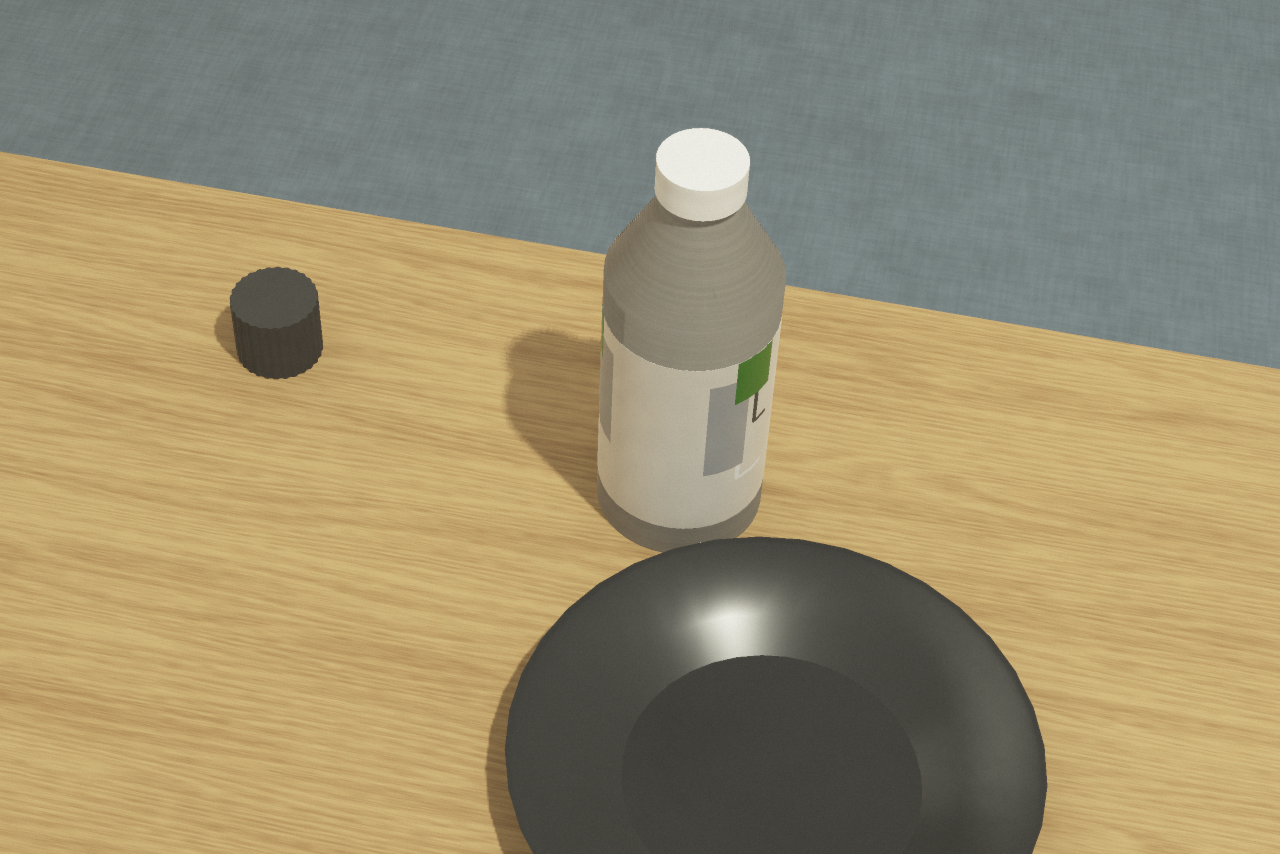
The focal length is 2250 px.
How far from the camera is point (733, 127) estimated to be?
2247 millimetres

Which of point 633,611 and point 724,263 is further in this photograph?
point 633,611

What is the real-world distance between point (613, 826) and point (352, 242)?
0.982ft

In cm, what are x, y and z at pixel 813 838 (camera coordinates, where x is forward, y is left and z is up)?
(73.8, -5.7, -13.5)

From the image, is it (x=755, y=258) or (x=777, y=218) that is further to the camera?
(x=777, y=218)

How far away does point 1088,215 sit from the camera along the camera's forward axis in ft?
7.149

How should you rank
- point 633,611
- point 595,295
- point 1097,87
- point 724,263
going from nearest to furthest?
point 724,263, point 633,611, point 595,295, point 1097,87

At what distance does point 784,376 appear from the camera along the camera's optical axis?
881 mm

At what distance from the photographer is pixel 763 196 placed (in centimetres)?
218.1

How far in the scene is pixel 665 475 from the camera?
78.8cm

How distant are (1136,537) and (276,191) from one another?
4.781 feet

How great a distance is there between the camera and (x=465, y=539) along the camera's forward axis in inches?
32.34

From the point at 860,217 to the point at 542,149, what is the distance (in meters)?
0.320

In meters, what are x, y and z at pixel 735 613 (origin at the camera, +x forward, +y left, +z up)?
(0.790, -0.034, -0.066)

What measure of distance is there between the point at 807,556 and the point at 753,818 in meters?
0.101

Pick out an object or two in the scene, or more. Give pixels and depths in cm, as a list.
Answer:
- bottle [688,352]: 74.0 cm

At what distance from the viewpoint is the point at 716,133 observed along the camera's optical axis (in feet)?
2.382

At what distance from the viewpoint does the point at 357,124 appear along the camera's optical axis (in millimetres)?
2231
